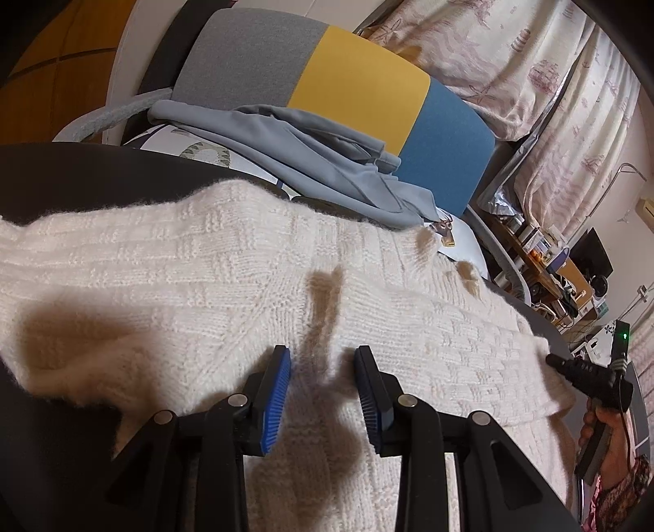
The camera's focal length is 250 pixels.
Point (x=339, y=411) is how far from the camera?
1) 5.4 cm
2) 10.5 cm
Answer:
2
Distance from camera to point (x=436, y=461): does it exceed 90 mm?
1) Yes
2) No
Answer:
2
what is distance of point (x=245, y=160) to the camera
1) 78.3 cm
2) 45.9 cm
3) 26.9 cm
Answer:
2
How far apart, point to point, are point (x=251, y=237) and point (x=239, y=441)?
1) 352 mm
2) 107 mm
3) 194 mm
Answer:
2
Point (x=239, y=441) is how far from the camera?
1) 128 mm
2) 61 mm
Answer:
2
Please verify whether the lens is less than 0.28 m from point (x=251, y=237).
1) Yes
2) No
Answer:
1
